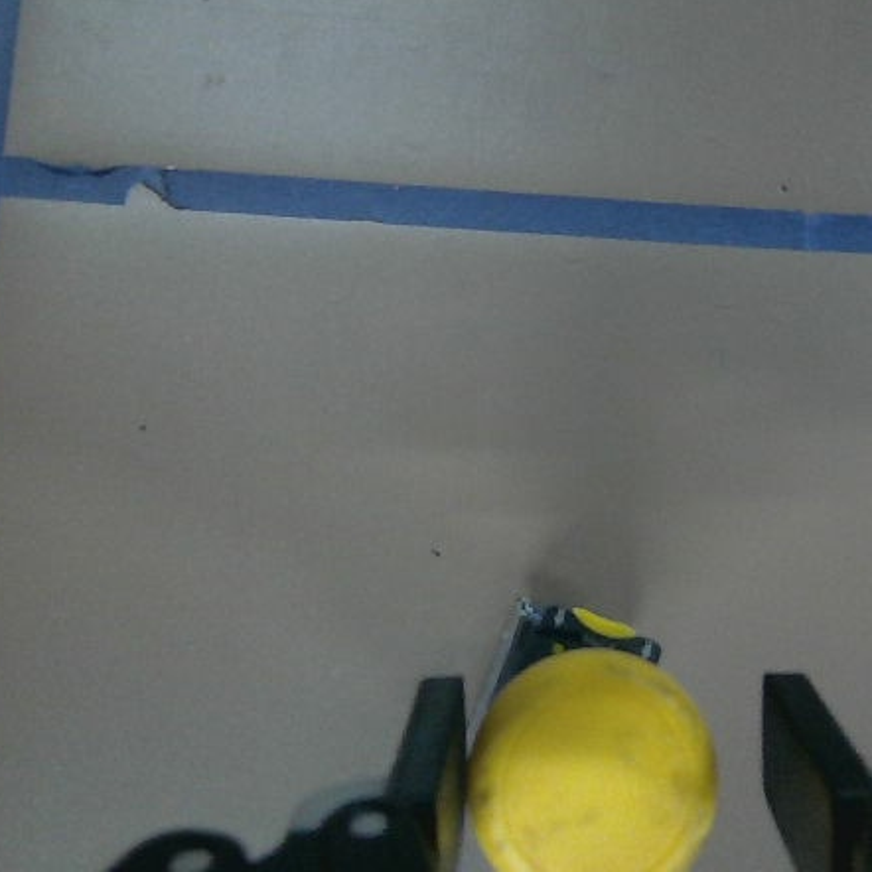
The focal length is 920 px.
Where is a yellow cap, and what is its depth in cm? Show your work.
Position in the image: (594, 754)
Endpoints: (472, 760), (715, 760)
Span in pixels = 715 - 472 = 243 px
Physical span: about 3.8 cm
Depth = focal length * physical span / span in pixels = 920 * 3.8 / 243 = 14.4 cm
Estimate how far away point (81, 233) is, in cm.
21.6
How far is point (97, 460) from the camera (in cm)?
21.1
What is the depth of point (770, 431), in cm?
22.5
